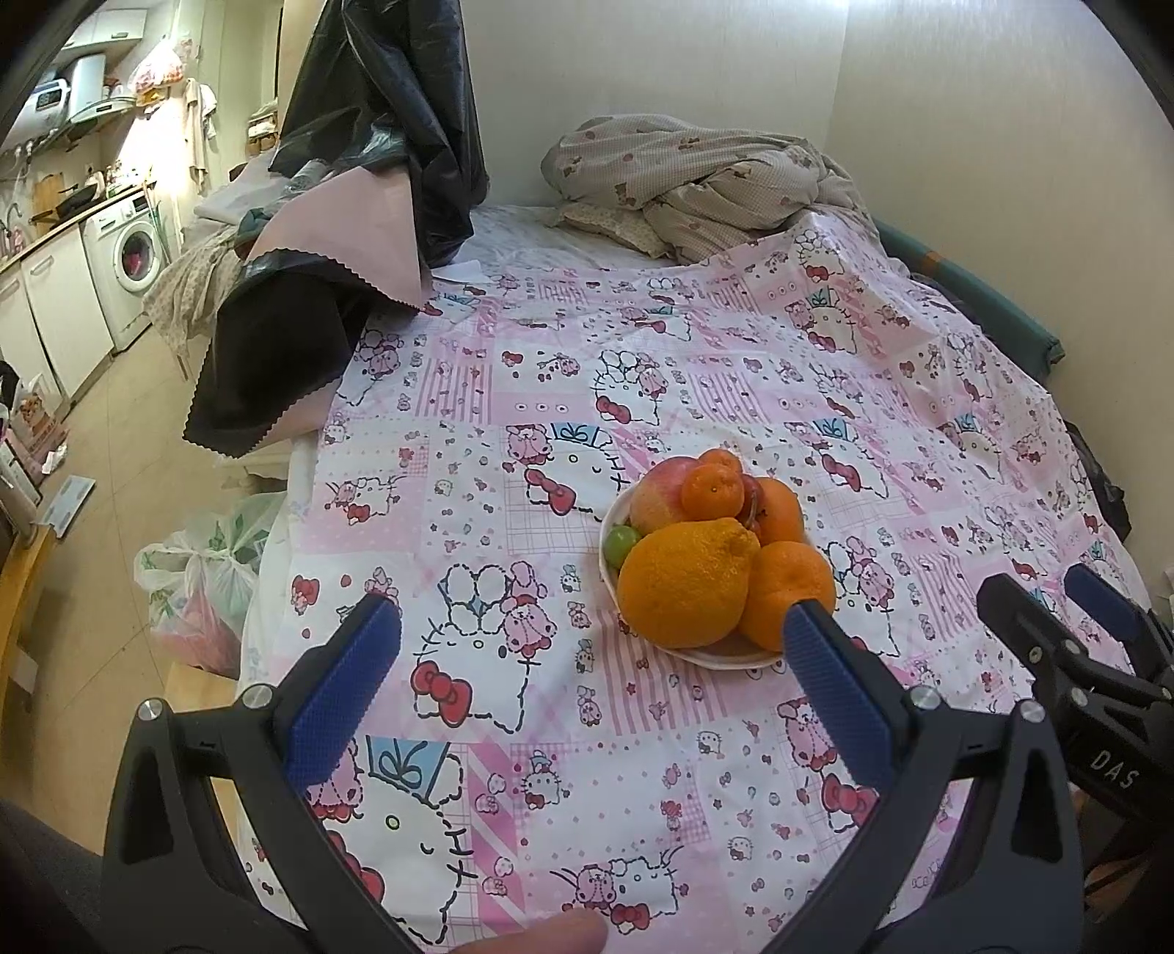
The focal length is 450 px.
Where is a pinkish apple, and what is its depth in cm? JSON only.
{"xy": [656, 492], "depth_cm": 34.1}
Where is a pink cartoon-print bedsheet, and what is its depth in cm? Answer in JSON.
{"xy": [513, 412], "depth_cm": 49.2}
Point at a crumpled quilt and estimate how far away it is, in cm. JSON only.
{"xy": [696, 184], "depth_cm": 86.7}
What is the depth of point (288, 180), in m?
0.579
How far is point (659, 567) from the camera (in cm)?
27.0
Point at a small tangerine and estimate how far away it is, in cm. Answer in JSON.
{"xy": [707, 490], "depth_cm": 30.2}
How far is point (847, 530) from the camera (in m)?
0.415
